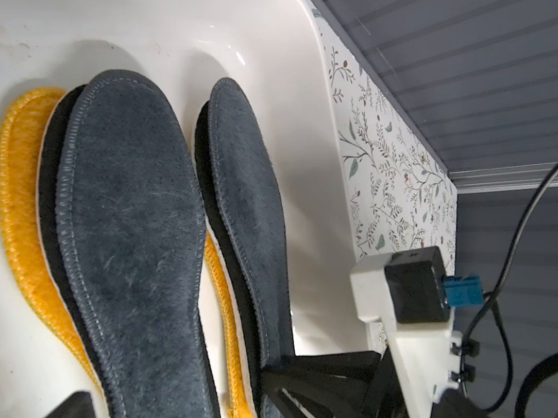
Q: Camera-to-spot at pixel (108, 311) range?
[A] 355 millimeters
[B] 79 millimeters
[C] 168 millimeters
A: C
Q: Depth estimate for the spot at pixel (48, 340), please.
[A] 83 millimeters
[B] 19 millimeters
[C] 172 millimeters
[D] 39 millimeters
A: C
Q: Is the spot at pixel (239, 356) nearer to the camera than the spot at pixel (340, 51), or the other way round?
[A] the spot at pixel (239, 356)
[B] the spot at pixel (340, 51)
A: A
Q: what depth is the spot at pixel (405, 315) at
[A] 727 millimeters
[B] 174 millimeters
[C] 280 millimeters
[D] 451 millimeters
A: B
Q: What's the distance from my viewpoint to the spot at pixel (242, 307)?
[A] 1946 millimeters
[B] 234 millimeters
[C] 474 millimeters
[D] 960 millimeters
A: B
